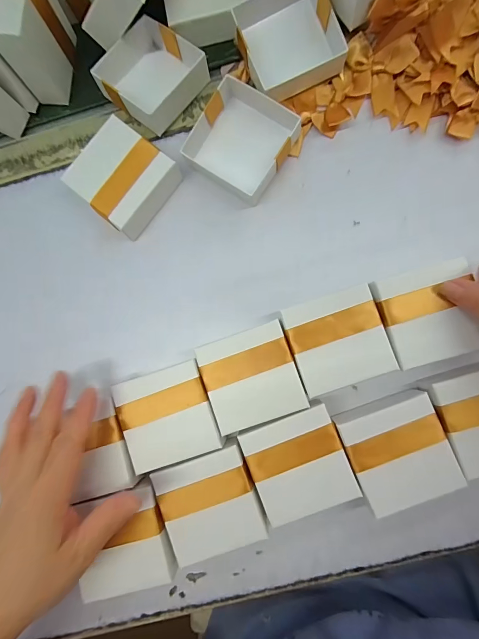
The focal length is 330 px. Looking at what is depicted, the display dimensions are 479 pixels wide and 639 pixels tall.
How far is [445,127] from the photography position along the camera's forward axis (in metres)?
0.27

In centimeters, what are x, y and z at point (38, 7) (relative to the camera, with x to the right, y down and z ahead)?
(-15.6, -24.2, 25.8)

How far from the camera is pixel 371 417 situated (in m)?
0.25

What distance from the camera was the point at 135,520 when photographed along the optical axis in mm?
253

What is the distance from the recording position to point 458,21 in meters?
0.26

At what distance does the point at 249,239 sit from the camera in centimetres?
28.4

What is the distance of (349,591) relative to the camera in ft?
0.90

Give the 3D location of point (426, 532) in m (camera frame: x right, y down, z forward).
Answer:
(0.145, 0.165, 0.259)

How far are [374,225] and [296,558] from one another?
27.8 cm

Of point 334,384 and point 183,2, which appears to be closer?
point 334,384

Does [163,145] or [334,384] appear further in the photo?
[163,145]

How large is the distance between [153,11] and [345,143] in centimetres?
19.6

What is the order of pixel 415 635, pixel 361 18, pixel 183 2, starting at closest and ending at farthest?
pixel 415 635 → pixel 361 18 → pixel 183 2

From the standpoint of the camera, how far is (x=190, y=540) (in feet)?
0.81

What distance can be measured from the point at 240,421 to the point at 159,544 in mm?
109

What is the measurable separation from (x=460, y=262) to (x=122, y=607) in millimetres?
383

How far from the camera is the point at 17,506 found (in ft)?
0.69

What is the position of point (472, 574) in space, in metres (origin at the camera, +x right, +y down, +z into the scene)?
(0.198, 0.216, 0.283)

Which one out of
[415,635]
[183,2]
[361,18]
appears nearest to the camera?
[415,635]

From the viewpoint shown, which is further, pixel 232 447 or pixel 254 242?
pixel 254 242

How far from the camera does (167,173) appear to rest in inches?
10.61

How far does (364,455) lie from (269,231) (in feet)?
0.62

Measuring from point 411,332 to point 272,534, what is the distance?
0.633 feet
